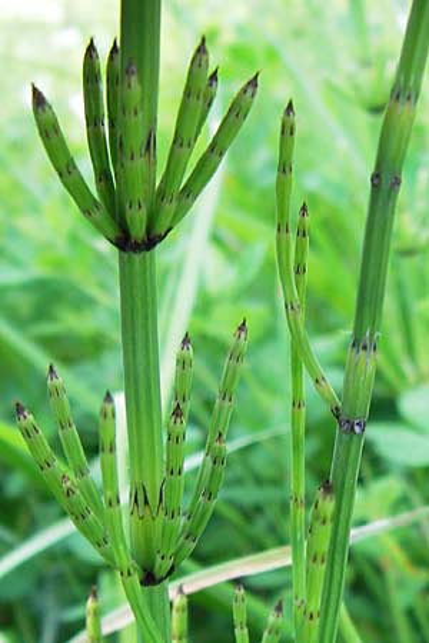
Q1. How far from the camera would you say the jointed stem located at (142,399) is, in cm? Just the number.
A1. 18

